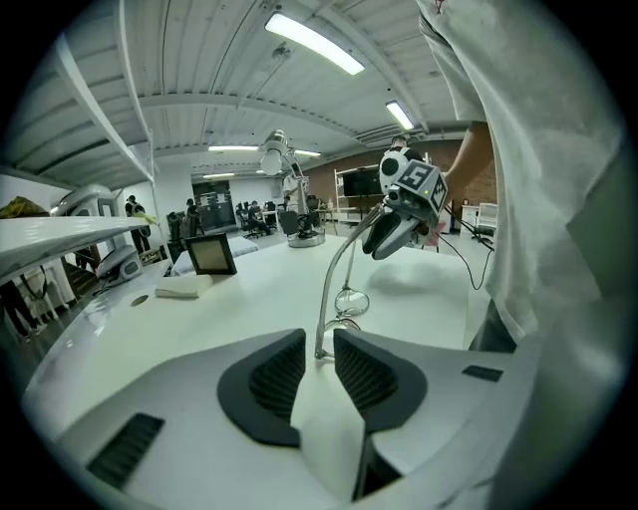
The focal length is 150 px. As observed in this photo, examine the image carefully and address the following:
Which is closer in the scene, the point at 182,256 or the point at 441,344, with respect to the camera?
the point at 441,344

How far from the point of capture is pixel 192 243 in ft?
1.161

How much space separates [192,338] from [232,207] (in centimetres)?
552.2

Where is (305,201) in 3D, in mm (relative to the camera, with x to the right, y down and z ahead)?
(-43, -189, 544)

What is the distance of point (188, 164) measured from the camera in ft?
10.810

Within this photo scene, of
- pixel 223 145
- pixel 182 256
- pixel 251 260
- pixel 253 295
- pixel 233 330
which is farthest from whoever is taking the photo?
pixel 223 145

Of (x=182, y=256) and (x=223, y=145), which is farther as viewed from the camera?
(x=223, y=145)

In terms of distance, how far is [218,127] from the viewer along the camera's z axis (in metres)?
2.349

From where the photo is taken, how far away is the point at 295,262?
0.412 meters

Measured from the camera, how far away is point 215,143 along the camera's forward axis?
9.743 ft

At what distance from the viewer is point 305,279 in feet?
1.036

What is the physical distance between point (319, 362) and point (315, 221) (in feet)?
1.580

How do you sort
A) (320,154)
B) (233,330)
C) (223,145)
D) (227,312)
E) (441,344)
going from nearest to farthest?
(441,344) < (233,330) < (227,312) < (223,145) < (320,154)

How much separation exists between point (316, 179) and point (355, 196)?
1.645m

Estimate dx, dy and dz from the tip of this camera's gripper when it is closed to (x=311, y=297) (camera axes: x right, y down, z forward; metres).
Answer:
(-0.018, 0.025, 0.144)

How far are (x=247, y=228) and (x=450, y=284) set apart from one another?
16.065 feet

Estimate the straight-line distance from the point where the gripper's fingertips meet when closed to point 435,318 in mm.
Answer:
168

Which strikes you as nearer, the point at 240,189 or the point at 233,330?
the point at 233,330

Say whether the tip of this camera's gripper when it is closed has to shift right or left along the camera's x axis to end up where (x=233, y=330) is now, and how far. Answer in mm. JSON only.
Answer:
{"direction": "left", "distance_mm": 128}

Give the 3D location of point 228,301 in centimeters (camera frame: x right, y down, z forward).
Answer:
(-16.8, 9.4, 25.5)

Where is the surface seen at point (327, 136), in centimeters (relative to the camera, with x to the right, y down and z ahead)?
(29.2, -325.5, 362.7)

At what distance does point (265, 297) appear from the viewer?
26.4 centimetres

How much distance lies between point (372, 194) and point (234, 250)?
422.8cm

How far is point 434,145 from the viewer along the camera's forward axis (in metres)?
3.001

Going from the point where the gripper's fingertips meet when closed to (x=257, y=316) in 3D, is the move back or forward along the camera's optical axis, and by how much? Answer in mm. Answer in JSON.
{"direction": "forward", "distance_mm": 105}

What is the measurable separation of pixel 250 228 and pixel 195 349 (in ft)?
15.620

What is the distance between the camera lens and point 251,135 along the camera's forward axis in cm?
306.1
